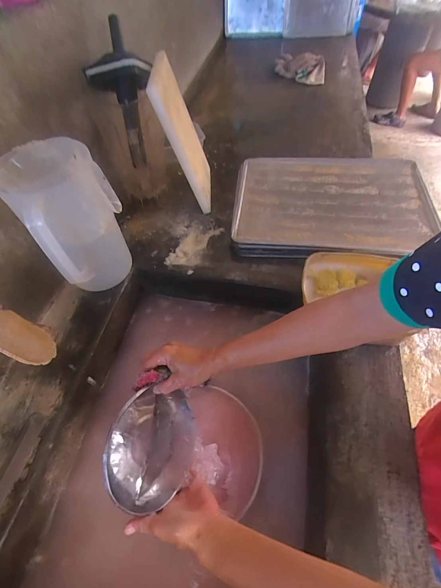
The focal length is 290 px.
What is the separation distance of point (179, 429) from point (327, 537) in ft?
0.806

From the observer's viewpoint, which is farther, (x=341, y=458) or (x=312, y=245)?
(x=312, y=245)

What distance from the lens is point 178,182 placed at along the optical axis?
0.812 metres

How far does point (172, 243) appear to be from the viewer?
703 millimetres

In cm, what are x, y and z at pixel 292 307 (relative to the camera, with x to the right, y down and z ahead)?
(16.0, 3.0, 65.4)

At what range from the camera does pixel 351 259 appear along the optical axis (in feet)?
1.890

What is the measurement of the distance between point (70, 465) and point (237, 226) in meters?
0.578

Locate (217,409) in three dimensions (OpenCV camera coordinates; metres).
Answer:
(-0.007, 0.225, 0.570)

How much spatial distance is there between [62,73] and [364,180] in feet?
2.339

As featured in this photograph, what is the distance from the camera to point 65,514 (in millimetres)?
492

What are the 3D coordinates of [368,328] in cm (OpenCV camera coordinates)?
(18.7, 4.4, 36.9)

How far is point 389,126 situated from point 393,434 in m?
2.625

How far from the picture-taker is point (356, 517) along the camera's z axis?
0.395m

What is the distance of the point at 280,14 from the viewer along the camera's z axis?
5.101 feet

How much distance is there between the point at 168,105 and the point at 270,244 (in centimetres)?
35.2

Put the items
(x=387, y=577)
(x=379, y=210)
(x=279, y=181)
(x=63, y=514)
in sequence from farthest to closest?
(x=279, y=181), (x=379, y=210), (x=63, y=514), (x=387, y=577)

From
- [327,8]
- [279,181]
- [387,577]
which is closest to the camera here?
[387,577]

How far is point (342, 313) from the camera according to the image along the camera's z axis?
0.371 metres

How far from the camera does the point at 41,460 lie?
1.504 ft

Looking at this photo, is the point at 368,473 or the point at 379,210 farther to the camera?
the point at 379,210

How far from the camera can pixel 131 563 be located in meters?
0.459

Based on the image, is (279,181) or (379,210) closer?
(379,210)

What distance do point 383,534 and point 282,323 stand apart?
306mm
